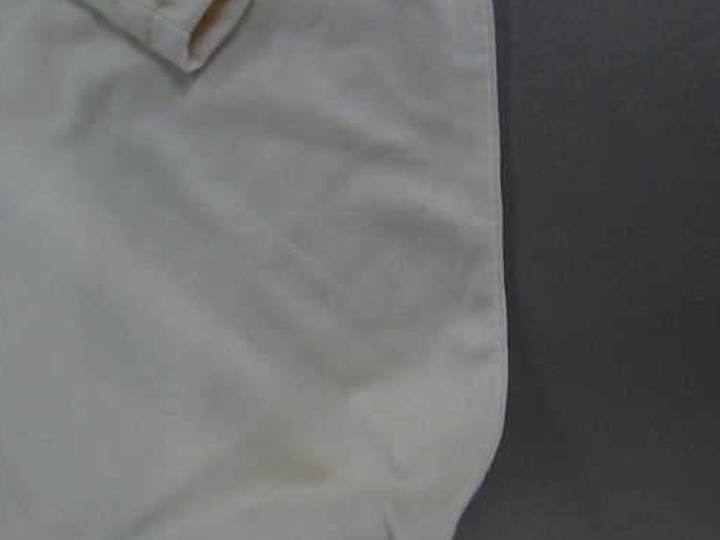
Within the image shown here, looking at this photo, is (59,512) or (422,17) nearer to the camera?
(422,17)

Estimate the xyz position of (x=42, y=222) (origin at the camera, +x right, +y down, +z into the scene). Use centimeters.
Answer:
(-9.5, -1.4, 19.9)

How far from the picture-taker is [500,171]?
0.189 m

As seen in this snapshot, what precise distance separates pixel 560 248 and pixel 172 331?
11.7 cm

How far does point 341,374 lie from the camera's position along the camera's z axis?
0.647 ft

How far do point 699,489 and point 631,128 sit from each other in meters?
0.108

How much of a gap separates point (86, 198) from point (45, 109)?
2.9 centimetres

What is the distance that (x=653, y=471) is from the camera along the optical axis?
196mm

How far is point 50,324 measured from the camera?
202mm

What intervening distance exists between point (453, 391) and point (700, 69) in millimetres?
115

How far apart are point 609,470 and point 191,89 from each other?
0.546ft

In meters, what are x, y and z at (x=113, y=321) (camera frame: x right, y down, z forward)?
(-0.074, 0.016, 0.200)

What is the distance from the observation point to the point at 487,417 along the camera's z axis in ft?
0.641

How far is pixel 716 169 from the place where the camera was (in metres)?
0.185

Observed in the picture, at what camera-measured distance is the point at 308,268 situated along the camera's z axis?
0.195 metres

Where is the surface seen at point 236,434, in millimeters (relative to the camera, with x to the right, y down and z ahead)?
(-37, 50, 200)

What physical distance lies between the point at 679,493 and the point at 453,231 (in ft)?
0.336

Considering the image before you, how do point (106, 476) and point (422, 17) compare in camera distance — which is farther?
point (106, 476)

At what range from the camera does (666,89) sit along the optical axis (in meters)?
0.184

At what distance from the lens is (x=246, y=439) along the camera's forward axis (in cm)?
20.0
